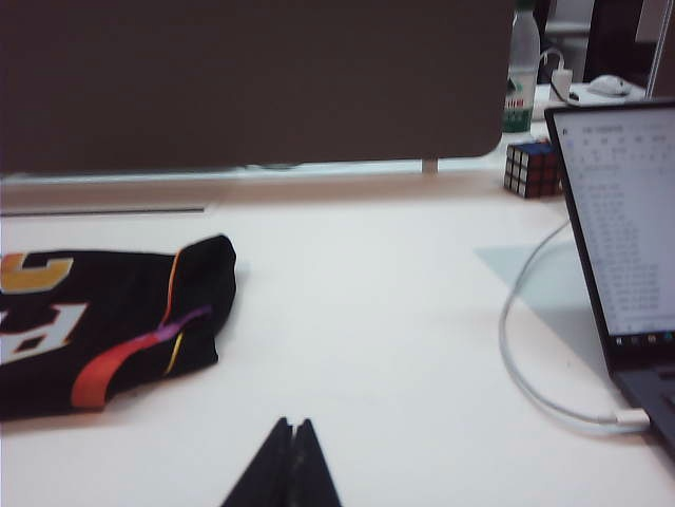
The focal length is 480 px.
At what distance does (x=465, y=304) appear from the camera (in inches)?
16.59

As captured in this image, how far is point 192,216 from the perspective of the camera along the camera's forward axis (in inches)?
24.71

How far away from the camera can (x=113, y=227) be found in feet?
1.978

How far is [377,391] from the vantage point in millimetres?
334

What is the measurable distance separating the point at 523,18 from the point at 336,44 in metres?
0.313

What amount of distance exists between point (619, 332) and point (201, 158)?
609 mm

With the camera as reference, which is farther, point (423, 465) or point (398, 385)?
point (398, 385)

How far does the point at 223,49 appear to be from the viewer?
2.130 feet

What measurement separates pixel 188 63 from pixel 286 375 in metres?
0.497

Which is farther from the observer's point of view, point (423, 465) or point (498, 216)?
point (498, 216)

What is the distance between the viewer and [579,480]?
0.268 metres

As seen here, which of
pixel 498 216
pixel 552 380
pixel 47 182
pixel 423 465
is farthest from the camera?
pixel 47 182

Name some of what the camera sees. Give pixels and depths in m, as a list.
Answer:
- open laptop (622, 243): 0.354 m

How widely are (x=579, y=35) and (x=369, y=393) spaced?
3.987 meters

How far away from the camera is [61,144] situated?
0.736 metres

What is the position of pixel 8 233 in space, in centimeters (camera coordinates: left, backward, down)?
(41.7, -60.0, -2.2)

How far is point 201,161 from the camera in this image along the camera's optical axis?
2.428 ft

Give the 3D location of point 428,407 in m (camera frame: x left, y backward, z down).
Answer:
(-0.057, -0.319, 0.103)
